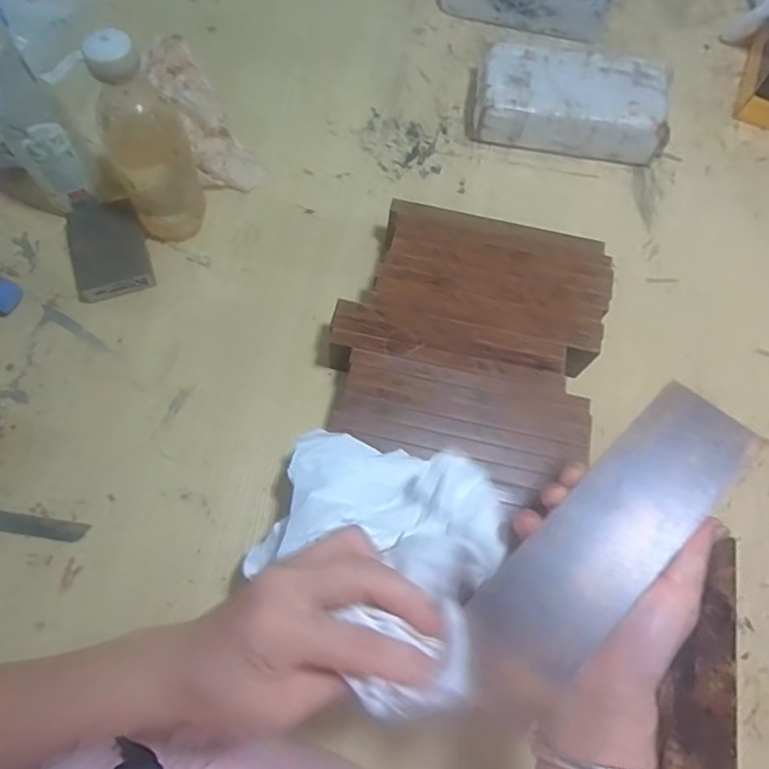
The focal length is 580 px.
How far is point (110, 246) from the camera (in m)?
0.600
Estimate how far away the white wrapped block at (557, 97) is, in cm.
66.8
